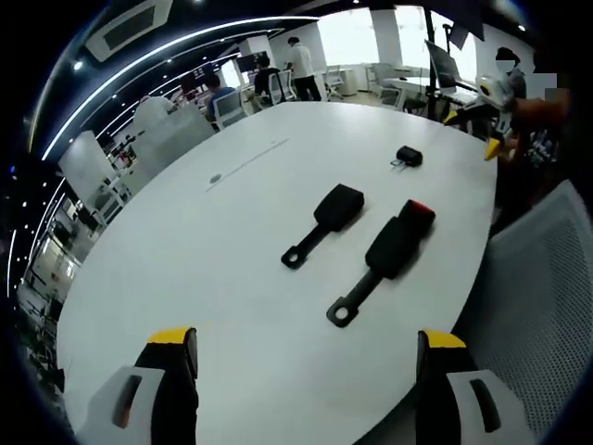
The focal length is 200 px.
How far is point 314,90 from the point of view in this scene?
2574 millimetres

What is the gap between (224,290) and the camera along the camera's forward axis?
0.267m

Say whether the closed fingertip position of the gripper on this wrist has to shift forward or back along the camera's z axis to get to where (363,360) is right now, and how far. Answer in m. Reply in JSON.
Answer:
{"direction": "forward", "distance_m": 0.061}

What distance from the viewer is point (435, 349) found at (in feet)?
0.226

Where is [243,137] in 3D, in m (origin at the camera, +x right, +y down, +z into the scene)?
(-0.238, -0.382, 0.661)

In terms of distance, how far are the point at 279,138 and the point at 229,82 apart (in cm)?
411.8

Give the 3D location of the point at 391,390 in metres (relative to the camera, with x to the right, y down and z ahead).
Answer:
(0.092, 0.163, 0.146)

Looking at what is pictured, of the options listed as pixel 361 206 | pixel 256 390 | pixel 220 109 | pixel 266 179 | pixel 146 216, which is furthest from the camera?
pixel 220 109

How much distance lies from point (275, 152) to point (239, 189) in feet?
0.537

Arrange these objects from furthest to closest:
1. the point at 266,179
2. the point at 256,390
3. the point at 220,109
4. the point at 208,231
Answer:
the point at 220,109 → the point at 266,179 → the point at 208,231 → the point at 256,390

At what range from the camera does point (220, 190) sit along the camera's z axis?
441 millimetres

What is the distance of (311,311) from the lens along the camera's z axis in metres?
0.226

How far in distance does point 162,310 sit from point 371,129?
0.684 meters

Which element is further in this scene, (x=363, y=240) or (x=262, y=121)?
(x=262, y=121)

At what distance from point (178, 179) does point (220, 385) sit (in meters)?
0.663

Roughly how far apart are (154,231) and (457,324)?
65.4cm

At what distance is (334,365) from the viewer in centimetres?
18.0

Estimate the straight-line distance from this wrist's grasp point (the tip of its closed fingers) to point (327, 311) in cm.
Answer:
11.2

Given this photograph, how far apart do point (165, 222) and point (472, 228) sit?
671 mm

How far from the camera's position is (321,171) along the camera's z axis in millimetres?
398

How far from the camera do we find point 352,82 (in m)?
3.328

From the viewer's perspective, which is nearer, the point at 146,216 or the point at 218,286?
the point at 218,286

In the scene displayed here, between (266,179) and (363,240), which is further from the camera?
(266,179)

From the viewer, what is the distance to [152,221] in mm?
453

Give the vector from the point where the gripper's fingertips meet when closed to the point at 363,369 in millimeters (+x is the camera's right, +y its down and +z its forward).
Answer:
(60, 84, 54)

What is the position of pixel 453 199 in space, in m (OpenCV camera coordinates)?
(0.273, -0.068, 0.282)

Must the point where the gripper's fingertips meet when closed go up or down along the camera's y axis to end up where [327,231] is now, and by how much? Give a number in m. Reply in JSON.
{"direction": "up", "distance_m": 0.067}
